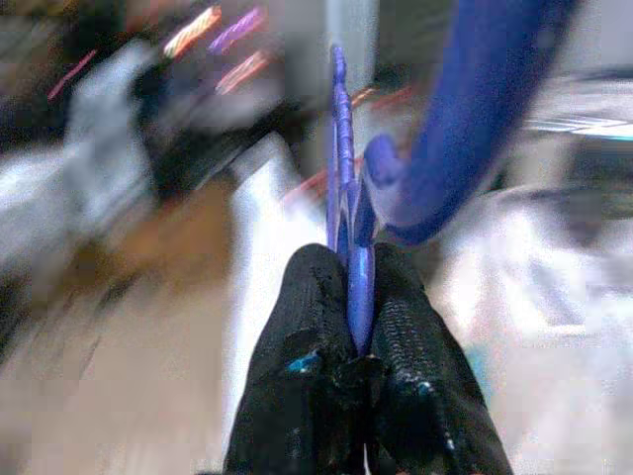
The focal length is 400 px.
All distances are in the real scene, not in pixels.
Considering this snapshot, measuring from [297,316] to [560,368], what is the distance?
414 mm

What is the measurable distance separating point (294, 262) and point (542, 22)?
5.6 centimetres

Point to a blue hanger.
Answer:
[465,119]

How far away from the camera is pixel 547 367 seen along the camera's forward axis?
0.40m

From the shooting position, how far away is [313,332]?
0.204ft

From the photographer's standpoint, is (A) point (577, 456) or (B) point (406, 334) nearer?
(B) point (406, 334)

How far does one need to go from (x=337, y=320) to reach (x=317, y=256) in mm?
18

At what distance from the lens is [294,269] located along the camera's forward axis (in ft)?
0.26

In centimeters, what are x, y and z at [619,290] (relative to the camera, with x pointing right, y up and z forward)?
(26.1, -4.8, 34.2)

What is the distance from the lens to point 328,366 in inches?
2.32

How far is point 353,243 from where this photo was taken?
7.5 centimetres

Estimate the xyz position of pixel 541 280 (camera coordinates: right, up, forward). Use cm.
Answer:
(24.0, -4.9, 42.3)

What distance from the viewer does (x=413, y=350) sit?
60mm

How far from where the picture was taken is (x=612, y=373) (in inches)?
12.83

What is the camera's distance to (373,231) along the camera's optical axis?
73 mm

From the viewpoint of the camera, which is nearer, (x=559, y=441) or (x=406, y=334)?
(x=406, y=334)

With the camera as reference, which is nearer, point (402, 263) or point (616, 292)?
point (402, 263)

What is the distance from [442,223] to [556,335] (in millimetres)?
406
